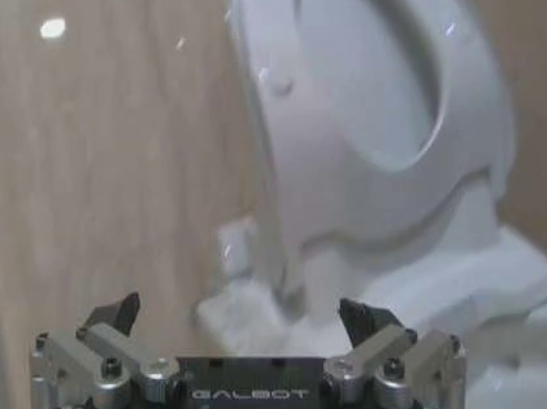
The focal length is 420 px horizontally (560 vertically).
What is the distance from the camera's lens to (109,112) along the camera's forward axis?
77.1cm

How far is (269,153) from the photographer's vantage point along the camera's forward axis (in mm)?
508

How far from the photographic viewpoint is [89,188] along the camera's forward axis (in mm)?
747

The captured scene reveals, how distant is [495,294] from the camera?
59.4 cm

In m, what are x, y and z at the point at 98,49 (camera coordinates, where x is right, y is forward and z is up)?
(-0.341, 0.770, 0.225)

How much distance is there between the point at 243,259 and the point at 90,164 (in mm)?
335

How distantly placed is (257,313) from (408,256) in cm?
23.0

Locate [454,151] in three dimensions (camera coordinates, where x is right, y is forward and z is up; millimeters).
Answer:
(247, 613, 57)

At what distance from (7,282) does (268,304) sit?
18.55 inches

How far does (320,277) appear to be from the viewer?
53.9cm

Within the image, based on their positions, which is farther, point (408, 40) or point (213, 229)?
point (213, 229)

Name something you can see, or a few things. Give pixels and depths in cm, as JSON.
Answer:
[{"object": "lid", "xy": [374, 81], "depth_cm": 64.8}]

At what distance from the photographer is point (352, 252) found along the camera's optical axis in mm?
566

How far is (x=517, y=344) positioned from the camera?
59.6 cm

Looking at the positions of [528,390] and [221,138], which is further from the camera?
[221,138]

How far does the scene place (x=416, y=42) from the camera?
2.109 ft

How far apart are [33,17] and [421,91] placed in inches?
27.07
